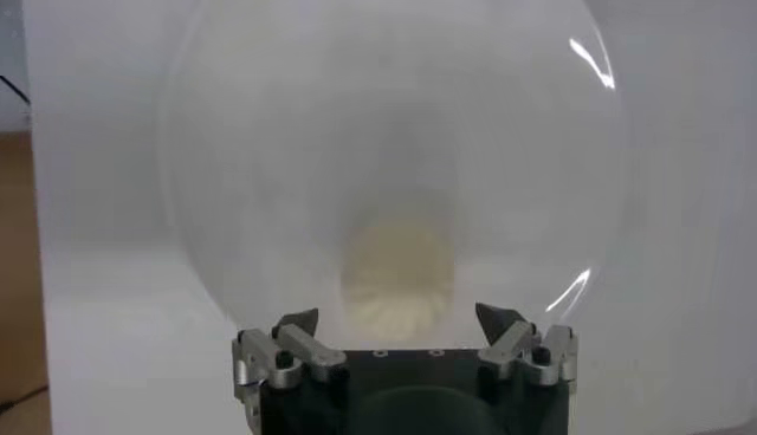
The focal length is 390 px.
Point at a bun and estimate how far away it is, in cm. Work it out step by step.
Location: (398, 274)
Edges: (398, 216), (398, 339)
Size in pixels = 339 - 216 = 123 px
True size ≈ 8.9 cm
Depth = focal length · true size / size in pixels = 390 · 8.9 / 123 = 28.2 cm
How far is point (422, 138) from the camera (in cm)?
27.3
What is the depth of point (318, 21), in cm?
24.3
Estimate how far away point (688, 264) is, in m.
0.342
